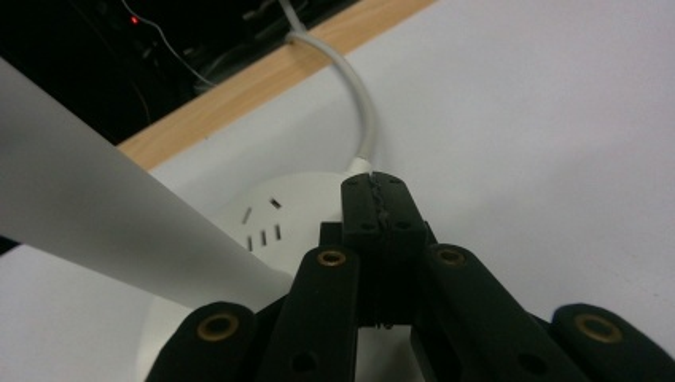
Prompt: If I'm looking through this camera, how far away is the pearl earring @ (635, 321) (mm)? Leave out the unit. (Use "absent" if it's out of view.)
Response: absent

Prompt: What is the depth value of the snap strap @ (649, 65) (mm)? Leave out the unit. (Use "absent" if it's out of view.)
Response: absent

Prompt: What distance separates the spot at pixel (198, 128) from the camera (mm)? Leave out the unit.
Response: 282

